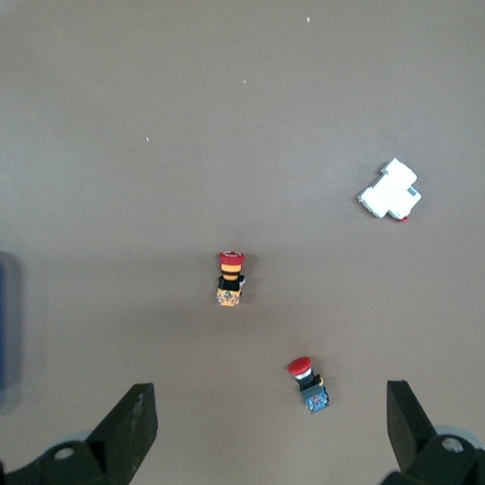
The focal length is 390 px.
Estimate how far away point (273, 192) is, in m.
0.593
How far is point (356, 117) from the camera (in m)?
0.581
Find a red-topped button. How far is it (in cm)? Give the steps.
Position in the image: (300, 365)
Opposite edges: (288, 371), (310, 360)
Size in pixels = √((310 − 288)² + (371 − 360)²) = 25 px
Actual size ≈ 3.7 cm
Distance = focal length × actual size / size in pixels = 390 × 3.7 / 25 = 57.7 cm
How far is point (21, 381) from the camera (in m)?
0.619
